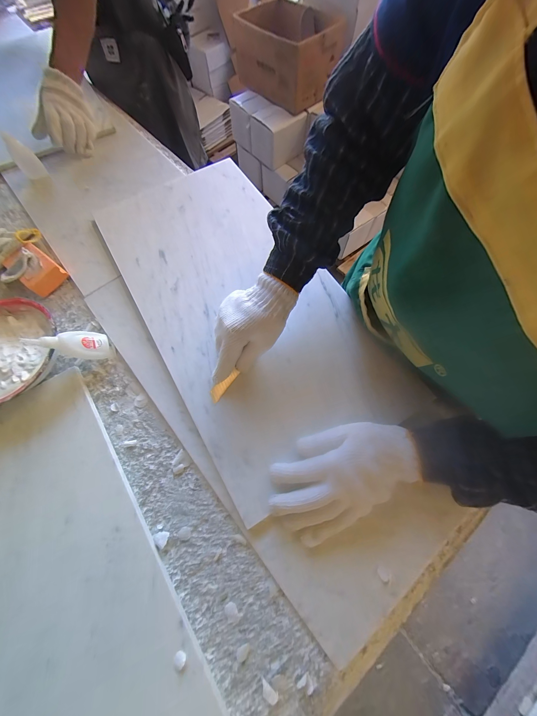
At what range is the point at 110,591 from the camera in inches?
11.38

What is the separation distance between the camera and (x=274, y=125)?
1.153m

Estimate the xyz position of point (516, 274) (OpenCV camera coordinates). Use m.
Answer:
(0.154, -0.052, 0.156)

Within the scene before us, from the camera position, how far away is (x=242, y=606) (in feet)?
0.954

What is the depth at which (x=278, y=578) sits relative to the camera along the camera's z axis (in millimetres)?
293

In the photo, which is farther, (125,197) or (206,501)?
(125,197)

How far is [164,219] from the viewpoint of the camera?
18.45 inches

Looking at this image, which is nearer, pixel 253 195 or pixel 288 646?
pixel 288 646

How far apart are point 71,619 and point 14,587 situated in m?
0.078

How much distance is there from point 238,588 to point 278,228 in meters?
0.427

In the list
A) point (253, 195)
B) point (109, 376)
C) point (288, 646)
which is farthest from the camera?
point (253, 195)

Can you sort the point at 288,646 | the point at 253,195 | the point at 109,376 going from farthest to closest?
the point at 253,195, the point at 109,376, the point at 288,646

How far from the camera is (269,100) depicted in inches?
46.26

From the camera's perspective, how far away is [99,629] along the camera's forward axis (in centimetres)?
27.7

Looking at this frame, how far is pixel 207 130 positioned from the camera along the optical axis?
152.8cm

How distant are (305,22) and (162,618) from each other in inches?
77.20

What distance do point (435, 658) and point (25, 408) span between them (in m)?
1.382

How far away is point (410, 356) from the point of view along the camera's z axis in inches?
10.92

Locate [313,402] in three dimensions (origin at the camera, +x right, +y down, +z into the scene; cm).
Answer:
(6.4, 6.3, 35.8)

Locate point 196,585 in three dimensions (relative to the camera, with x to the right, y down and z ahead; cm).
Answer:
(-8.5, 27.0, 29.8)

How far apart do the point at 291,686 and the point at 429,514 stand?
238mm

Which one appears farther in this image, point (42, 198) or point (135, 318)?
point (42, 198)

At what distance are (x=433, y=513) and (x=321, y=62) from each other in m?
1.637
